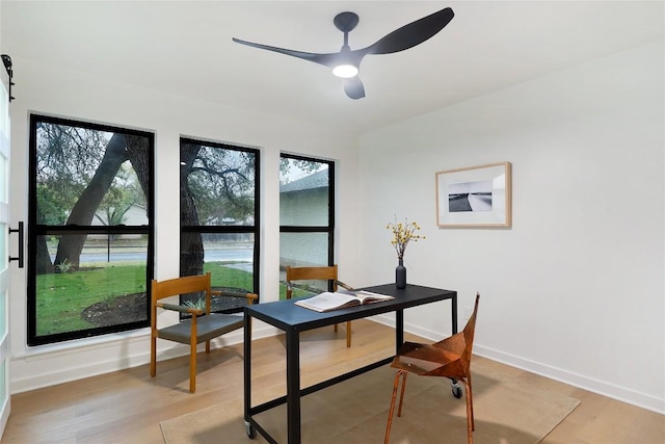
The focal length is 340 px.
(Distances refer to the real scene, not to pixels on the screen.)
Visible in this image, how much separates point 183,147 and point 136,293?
1.47 meters

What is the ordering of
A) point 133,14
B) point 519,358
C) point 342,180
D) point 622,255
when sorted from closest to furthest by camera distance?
point 133,14
point 622,255
point 519,358
point 342,180

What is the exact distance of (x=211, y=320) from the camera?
2.97 m

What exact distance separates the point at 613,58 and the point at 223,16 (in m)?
2.73

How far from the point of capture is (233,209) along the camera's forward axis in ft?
12.2

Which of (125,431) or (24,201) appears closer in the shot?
(125,431)

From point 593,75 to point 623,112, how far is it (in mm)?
369

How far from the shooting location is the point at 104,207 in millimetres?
3004

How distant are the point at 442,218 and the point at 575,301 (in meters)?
1.35

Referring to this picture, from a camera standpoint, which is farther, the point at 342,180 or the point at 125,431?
the point at 342,180

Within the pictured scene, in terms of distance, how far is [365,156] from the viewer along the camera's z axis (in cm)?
459

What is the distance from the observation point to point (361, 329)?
409 centimetres

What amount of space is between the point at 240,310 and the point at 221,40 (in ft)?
8.63

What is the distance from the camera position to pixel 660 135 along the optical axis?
2.30 meters

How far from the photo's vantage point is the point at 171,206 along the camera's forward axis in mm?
3199

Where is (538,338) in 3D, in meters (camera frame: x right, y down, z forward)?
(1.74, 0.98, 2.89)

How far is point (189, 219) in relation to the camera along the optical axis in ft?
11.3

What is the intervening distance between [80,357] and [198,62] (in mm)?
2525

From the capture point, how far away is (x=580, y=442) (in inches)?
77.5

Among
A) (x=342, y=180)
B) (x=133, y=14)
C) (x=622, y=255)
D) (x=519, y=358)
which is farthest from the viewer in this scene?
(x=342, y=180)

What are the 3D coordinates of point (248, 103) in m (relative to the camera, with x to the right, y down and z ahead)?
(-0.85, -1.21, 3.49)

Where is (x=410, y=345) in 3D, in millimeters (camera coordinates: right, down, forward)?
(493, 778, 2152)

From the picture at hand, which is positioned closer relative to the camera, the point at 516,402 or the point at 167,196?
the point at 516,402
